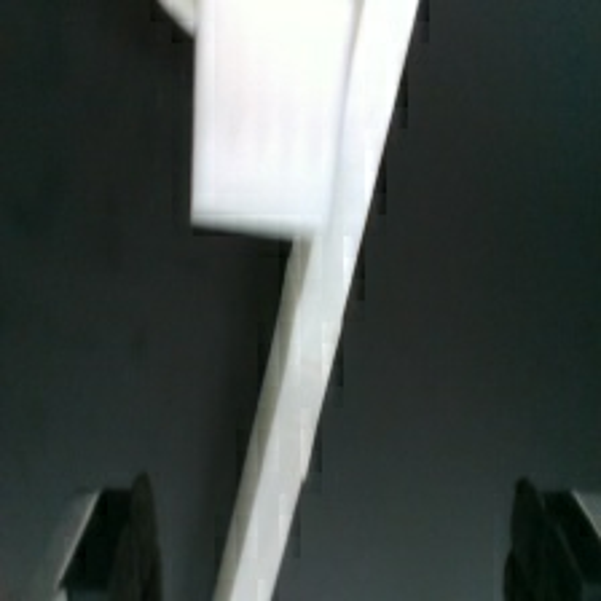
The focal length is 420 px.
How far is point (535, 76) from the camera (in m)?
0.208
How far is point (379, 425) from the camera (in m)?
0.244
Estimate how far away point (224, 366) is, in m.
0.216
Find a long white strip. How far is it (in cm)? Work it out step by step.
Location: (323, 266)
Edge pixels: (284, 292), (345, 307)
Span in the image = sqrt((345 - 284)**2 + (307 - 292)**2) = 63 px
True span ~ 2.9 cm
Distance from the camera = focal length * true span / span in the image = 420 * 2.9 / 63 = 19.3 cm
